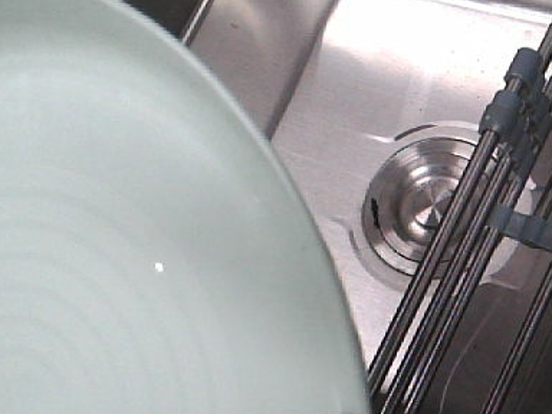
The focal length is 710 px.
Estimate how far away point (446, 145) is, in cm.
50.4
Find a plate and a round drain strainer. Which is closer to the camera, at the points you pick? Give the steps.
Plate: at (135, 347), depth ≈ 14.4 cm
Round drain strainer: at (410, 191), depth ≈ 50.4 cm
Compare the depths: 14.4 < 50.4
Closer: plate
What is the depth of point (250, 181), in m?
0.135
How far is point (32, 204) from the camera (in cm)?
15.3
